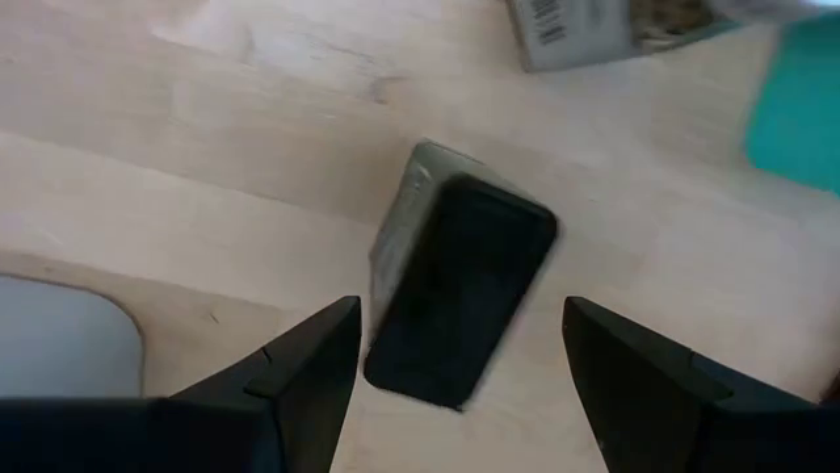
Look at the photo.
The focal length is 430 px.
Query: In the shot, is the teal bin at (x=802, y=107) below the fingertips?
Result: no
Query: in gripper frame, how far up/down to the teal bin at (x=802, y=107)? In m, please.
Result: 0.046 m up
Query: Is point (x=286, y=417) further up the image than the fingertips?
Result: no
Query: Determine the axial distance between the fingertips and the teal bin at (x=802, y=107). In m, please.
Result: 0.070 m
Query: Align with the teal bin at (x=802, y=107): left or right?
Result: right
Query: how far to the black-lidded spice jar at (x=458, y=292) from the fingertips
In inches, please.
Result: 0.5 in
